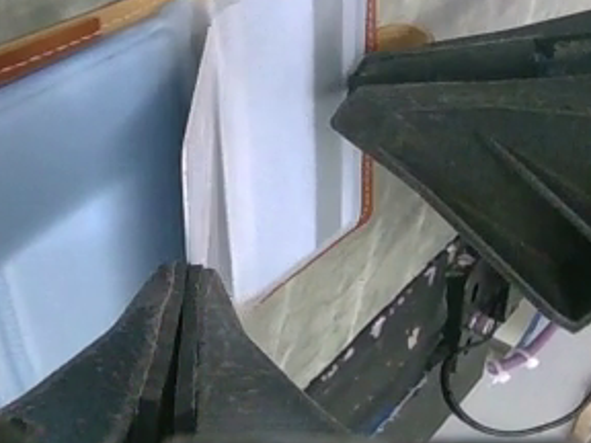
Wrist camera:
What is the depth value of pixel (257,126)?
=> Approximately 20.7 cm.
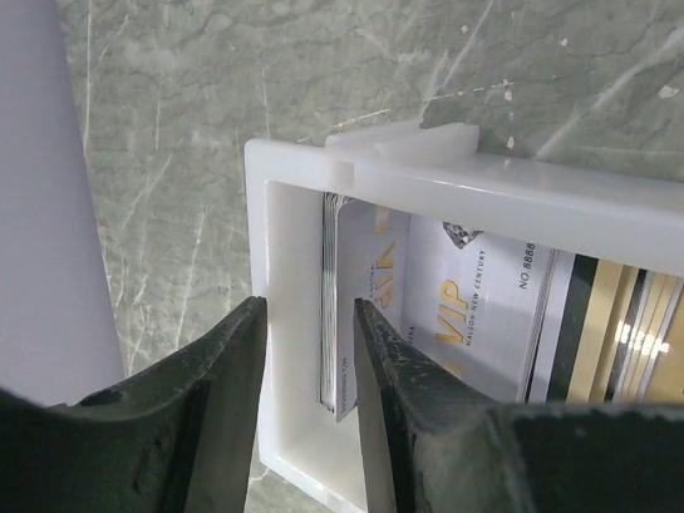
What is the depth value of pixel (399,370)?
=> Approximately 8.9 cm.
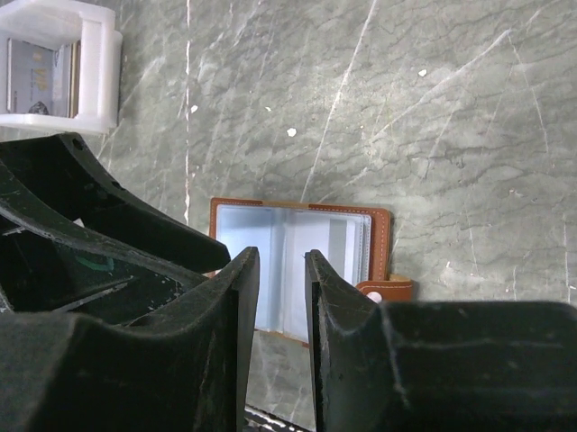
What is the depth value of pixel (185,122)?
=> Approximately 32.9 cm.
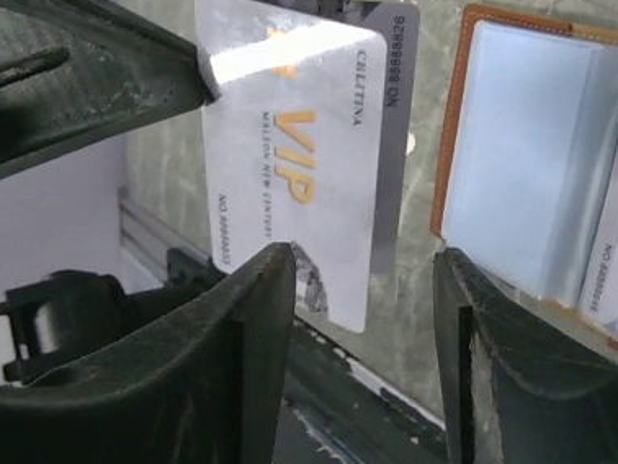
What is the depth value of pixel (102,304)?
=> Approximately 48.8 cm.
